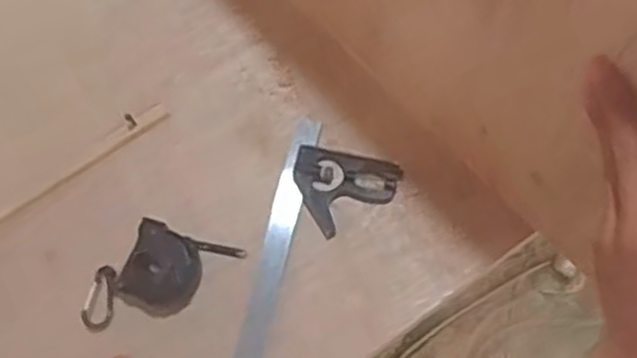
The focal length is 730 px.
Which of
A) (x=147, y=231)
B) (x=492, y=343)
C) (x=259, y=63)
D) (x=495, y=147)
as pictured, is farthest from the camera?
(x=492, y=343)

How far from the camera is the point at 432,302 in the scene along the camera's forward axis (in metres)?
0.689

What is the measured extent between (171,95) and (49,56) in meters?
0.150

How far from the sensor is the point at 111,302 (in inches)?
27.78

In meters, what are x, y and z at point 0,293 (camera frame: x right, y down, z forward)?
(-0.307, 0.110, 0.720)

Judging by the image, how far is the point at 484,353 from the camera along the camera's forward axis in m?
1.429

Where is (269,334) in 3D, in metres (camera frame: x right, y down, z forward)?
(-0.046, 0.148, 0.696)

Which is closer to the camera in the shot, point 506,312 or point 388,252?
point 388,252

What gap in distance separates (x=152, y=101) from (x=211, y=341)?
0.261m

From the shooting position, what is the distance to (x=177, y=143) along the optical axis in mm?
763

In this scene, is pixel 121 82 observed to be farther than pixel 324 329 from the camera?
Yes

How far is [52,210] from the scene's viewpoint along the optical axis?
29.35 inches

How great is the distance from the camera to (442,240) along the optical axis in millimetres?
704

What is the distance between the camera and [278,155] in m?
0.749

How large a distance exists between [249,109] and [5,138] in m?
0.259

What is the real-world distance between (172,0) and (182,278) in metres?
0.313

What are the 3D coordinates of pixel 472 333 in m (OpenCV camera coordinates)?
(0.308, 0.307, 1.443)

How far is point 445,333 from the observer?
145.0 centimetres

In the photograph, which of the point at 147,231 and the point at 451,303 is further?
the point at 451,303

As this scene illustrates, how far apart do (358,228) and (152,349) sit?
0.225 meters

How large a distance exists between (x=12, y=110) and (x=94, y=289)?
0.749 feet

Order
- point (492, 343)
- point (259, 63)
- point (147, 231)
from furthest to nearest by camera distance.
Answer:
point (492, 343) > point (259, 63) > point (147, 231)

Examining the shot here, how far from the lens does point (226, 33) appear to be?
2.573 ft
